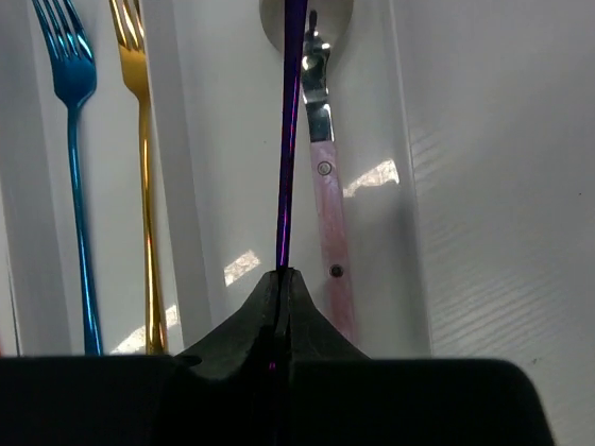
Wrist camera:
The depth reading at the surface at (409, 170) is 7.5 inches.
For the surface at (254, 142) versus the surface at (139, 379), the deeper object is the surface at (254, 142).
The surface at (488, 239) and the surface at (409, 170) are 1.9 inches apart.
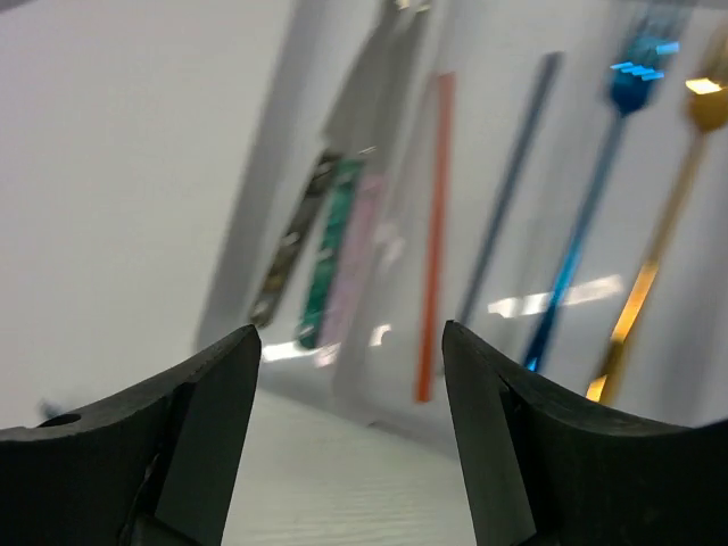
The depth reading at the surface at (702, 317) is 8.5 inches.
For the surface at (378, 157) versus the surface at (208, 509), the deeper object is the surface at (378, 157).
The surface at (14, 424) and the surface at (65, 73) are 10.5 inches apart.
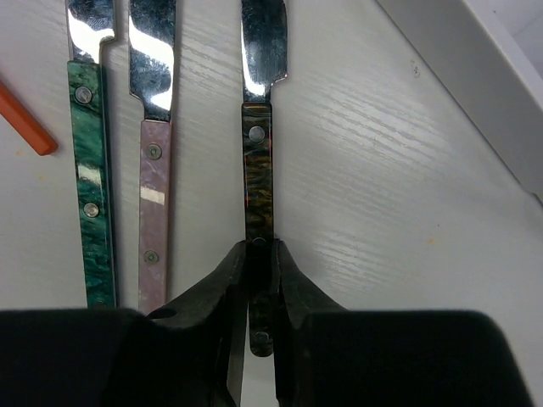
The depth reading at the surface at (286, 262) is 4.5 inches.
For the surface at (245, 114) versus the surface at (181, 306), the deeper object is the surface at (245, 114).
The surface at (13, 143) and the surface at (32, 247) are 1.8 inches apart.
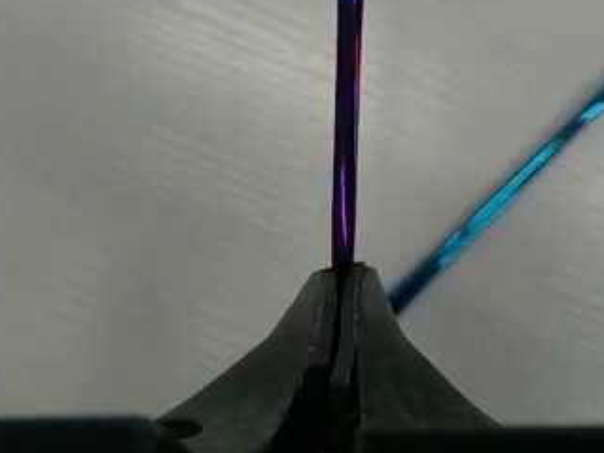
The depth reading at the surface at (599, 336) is 8.0 inches.
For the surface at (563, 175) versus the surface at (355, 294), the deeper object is the surface at (563, 175).
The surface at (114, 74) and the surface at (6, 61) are 1.3 inches apart.
